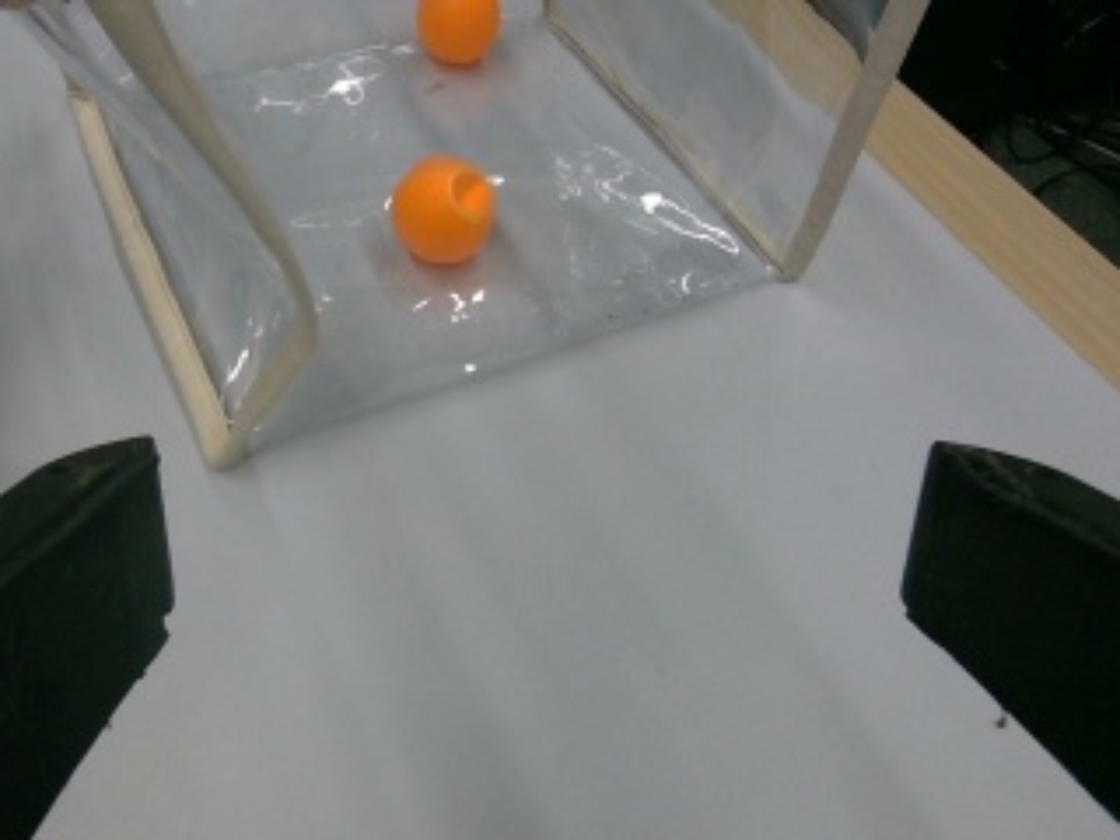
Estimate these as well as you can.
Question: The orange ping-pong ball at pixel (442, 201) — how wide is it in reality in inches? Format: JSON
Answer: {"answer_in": 1.5}

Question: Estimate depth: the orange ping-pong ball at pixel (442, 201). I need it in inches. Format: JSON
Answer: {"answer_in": 11.2}

